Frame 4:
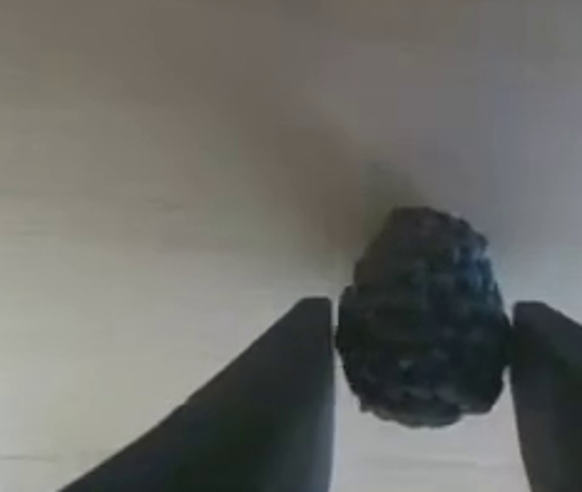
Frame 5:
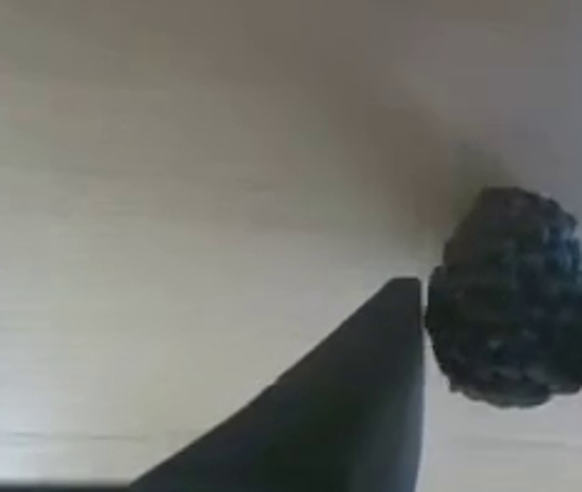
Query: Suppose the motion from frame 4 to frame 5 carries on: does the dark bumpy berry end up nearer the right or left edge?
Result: Right
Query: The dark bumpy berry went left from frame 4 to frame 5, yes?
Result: No
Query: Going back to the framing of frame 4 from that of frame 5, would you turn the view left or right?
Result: Right
